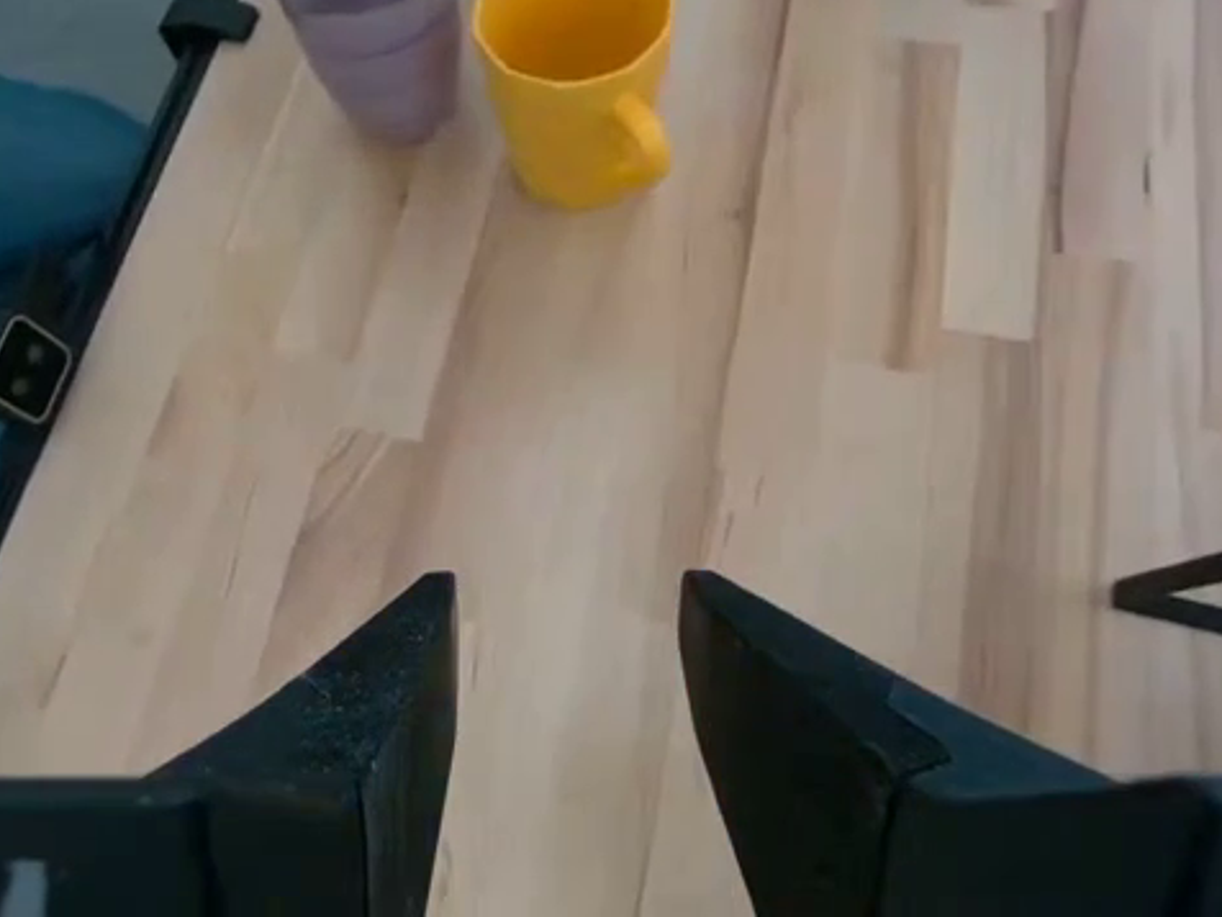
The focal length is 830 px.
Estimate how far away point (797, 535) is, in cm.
36.9
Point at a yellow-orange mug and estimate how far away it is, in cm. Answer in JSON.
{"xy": [576, 44], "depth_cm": 42.5}
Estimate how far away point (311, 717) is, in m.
0.066
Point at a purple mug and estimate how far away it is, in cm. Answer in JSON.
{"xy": [378, 34], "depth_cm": 38.8}
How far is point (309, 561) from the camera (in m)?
0.392
